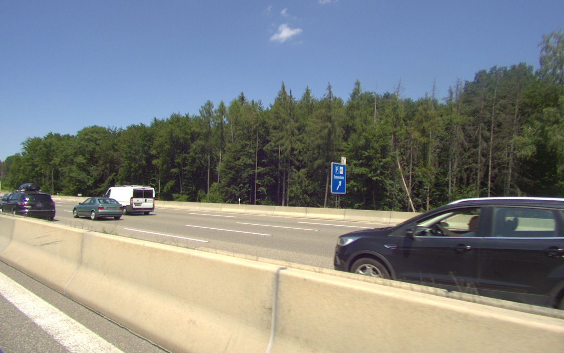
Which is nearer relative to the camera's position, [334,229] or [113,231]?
[113,231]

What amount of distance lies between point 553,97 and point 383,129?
60.8ft

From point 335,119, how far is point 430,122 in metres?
14.4

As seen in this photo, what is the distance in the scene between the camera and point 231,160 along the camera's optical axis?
67040 millimetres

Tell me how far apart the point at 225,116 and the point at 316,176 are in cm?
2486

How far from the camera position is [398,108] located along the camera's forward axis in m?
52.5

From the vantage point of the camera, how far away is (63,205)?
16283 mm

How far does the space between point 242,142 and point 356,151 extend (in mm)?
27066

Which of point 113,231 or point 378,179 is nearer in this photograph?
point 113,231

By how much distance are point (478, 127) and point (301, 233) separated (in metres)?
42.2

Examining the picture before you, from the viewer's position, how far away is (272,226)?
19.5 meters

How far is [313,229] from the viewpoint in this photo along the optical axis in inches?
722

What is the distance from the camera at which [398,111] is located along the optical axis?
52.1 metres

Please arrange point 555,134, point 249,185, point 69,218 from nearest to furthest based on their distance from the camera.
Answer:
1. point 69,218
2. point 555,134
3. point 249,185

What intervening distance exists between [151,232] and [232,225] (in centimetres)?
600

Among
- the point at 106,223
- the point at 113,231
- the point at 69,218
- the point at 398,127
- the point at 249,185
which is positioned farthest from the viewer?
the point at 249,185

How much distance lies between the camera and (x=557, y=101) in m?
38.1

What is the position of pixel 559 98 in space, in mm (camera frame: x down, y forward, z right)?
(-7560, 35895, 27660)

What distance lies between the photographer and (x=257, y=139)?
77.0 metres

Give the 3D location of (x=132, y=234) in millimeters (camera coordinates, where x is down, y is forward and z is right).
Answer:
(2358, 13770, -6238)

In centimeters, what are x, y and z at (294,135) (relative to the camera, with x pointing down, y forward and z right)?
(-799, 6903, 246)

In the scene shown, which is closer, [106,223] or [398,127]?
[106,223]

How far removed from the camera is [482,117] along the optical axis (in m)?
55.3
